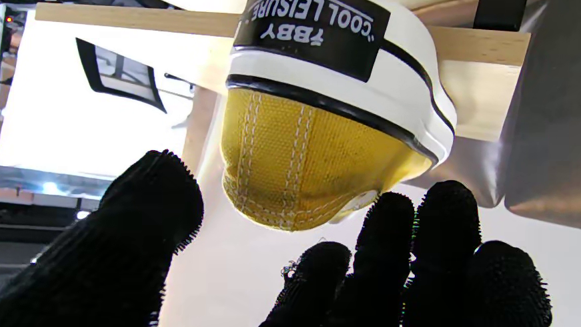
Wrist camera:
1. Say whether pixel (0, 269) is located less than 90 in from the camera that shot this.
no
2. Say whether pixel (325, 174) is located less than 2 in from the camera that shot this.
no
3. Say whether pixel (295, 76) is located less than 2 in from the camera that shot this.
no
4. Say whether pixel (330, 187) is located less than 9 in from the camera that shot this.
yes
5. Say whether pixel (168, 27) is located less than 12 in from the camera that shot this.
yes
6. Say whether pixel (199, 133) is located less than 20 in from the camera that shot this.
no
